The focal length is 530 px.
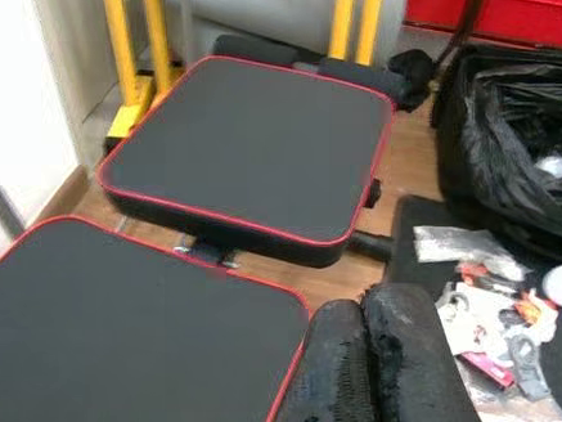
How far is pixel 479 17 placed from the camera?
1.40 m

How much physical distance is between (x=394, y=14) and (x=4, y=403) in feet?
3.91

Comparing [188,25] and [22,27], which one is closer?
[22,27]

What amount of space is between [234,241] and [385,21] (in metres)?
0.94

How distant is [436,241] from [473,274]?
11.2cm

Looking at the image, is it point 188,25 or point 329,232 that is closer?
point 329,232

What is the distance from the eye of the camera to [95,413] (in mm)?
381

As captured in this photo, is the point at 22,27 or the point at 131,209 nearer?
the point at 131,209

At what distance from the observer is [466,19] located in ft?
4.54

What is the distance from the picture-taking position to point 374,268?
3.490 ft

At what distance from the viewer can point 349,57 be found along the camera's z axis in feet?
4.42

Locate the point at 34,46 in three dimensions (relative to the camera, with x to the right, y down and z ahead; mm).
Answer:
(-442, -296, 992)

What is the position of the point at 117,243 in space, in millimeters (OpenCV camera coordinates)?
(-149, 31, 497)

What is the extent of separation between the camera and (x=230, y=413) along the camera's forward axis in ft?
1.25

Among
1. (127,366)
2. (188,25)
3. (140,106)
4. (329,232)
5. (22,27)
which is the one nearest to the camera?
(127,366)

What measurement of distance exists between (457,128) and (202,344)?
0.88 metres

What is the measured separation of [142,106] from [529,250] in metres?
0.99

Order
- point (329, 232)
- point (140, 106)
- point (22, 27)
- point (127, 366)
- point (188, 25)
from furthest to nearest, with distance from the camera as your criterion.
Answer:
point (140, 106) > point (188, 25) > point (22, 27) > point (329, 232) > point (127, 366)

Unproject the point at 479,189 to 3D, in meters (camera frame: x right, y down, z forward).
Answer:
(0.408, -0.044, 1.029)

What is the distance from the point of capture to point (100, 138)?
4.297 feet

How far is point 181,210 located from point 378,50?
3.109ft

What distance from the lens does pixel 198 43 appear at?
1.27m

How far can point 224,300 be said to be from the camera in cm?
45.3
